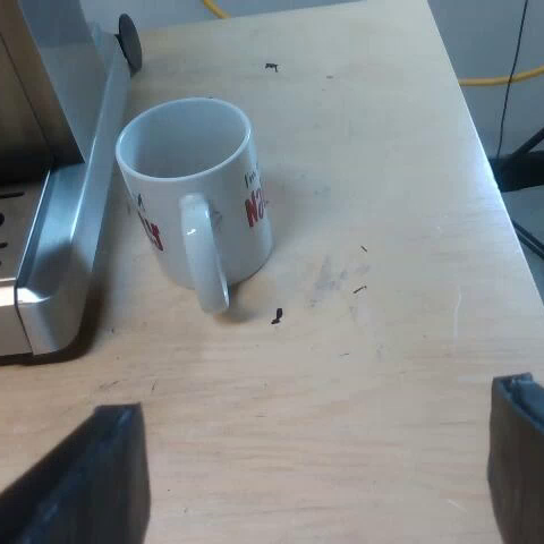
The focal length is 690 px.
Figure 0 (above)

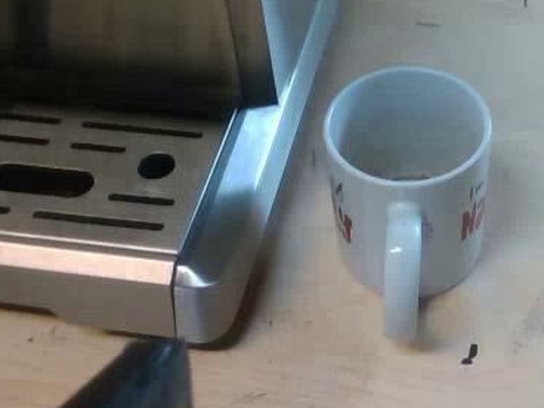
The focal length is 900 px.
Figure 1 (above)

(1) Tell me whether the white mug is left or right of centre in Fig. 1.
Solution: right
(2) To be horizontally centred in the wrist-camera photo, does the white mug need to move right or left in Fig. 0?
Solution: right
